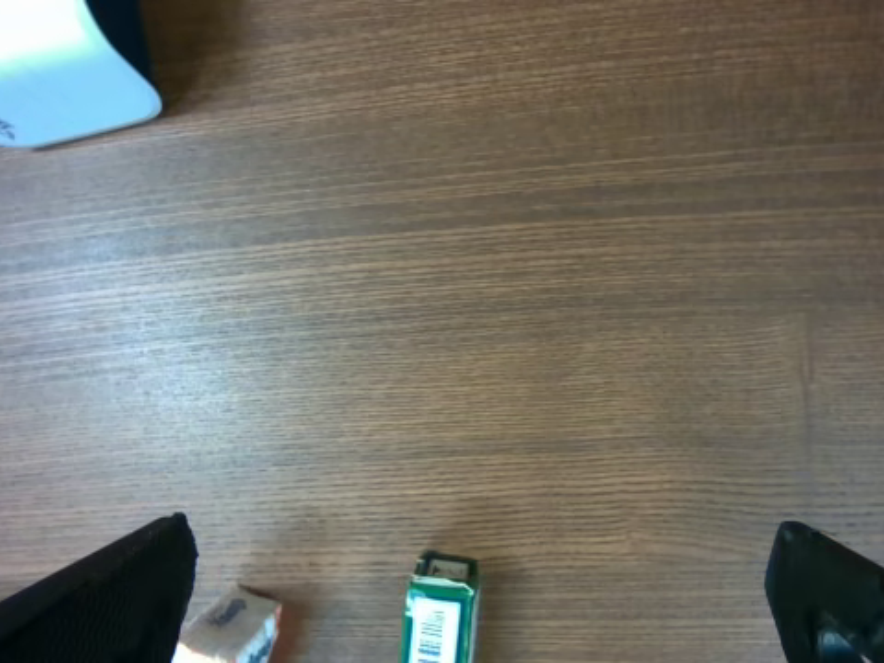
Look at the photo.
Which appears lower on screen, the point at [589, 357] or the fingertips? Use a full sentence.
In the image, the fingertips appear lower than the point at [589, 357].
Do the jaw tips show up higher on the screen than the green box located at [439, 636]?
Yes.
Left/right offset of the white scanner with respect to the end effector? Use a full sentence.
To line the gripper up with the white scanner, it needs to move 0.177 m to the left.
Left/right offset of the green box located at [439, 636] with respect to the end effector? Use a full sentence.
To line the gripper up with the green box, it needs to move 0.016 m to the left.
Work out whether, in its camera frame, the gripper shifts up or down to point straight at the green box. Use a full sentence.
For the jaws to point directly at the green box, the camera frame direction is down.
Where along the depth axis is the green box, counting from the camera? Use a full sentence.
The green box lies at roughly 0.227 m from the camera.
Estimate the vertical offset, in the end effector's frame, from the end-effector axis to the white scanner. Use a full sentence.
In gripper coordinates, the vertical delta from the gripper's pointing axis to the white scanner is 0.067 m up.
